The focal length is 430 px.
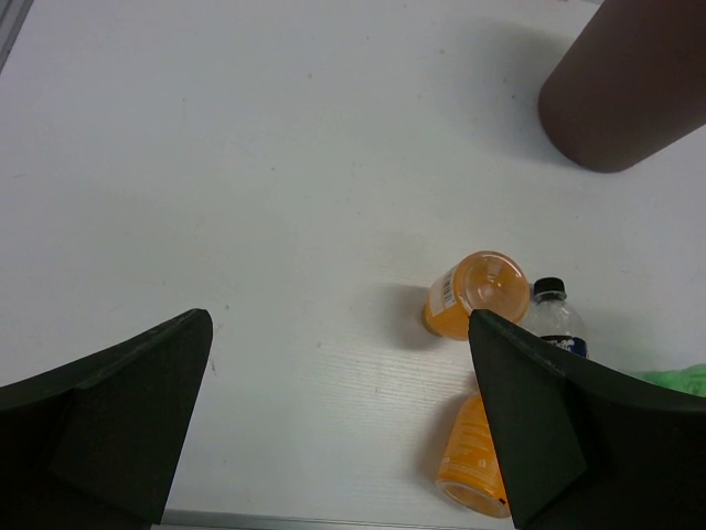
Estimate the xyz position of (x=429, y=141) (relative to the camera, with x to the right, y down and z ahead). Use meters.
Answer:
(0.086, -0.150, 0.500)

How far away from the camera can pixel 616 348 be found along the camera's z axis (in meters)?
0.46

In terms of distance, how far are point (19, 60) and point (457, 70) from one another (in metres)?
0.49

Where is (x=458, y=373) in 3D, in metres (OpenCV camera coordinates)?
(0.100, 0.100, 0.419)

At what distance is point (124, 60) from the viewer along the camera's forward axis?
1.505ft

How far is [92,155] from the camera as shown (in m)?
0.42

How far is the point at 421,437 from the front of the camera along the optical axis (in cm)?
39.4

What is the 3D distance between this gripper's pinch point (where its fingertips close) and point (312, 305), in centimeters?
26.7

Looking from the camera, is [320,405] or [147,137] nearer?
[320,405]

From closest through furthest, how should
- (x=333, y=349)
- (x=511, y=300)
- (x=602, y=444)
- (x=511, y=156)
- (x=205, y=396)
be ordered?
(x=602, y=444)
(x=511, y=300)
(x=205, y=396)
(x=333, y=349)
(x=511, y=156)

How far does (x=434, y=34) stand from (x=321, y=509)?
0.56 m

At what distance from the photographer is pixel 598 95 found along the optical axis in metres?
0.45

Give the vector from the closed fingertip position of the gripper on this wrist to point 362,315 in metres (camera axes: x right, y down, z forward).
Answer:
(0.012, 0.027, 0.270)

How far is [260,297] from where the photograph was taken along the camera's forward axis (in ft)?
1.33

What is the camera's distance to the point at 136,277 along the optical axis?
15.39 inches

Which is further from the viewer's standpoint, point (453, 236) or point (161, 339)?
point (453, 236)

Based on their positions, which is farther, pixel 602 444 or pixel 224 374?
pixel 224 374

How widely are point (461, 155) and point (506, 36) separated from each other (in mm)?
214

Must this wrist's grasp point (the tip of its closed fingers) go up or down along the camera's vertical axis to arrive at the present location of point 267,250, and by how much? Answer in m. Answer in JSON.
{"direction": "up", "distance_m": 0.037}

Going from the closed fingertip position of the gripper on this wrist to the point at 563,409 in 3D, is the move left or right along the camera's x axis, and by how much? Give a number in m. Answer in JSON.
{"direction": "right", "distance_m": 0.046}

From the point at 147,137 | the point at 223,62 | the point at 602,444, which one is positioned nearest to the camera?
the point at 602,444

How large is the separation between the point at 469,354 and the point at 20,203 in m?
0.45

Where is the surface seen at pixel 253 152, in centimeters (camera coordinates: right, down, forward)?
(-10.8, -12.4, 45.2)

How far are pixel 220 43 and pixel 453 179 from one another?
309 mm

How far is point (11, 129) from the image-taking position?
41.2cm

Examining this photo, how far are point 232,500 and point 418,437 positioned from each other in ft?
0.55

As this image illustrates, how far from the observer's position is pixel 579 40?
1.549 feet
